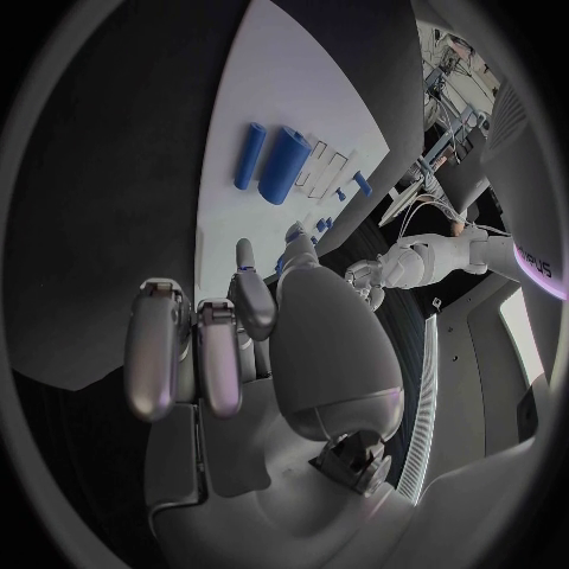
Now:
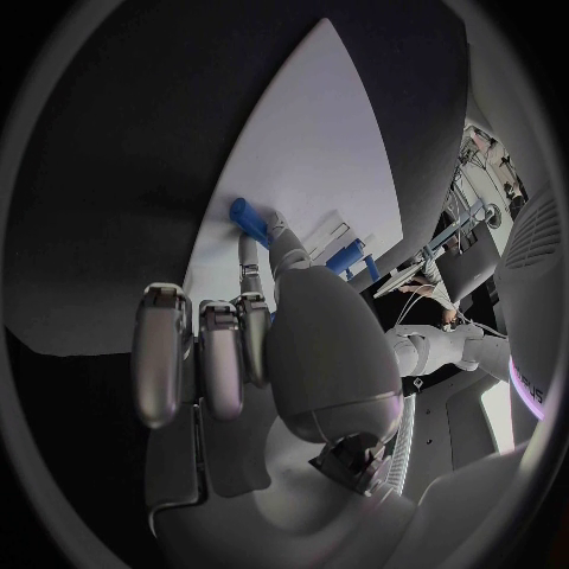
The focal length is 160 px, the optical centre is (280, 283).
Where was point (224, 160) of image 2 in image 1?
[208, 122]
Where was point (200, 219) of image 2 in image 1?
[198, 181]
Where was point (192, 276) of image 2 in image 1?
[201, 232]
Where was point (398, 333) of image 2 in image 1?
[401, 246]
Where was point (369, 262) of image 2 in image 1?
[360, 180]
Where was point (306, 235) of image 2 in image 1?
hidden
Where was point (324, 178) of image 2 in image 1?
[291, 109]
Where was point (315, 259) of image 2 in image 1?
[305, 183]
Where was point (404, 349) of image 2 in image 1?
[408, 258]
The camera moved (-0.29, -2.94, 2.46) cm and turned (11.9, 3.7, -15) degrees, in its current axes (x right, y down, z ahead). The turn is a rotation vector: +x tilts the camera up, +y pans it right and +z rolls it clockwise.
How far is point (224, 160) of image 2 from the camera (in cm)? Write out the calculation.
Match in image 1: (208, 122)
Lens distortion: too large to triangulate
Depth by eye: about 7.9 cm
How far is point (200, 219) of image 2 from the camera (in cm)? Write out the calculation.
Match in image 1: (198, 181)
Lens distortion: too large to triangulate
Depth by eye: about 10.4 cm
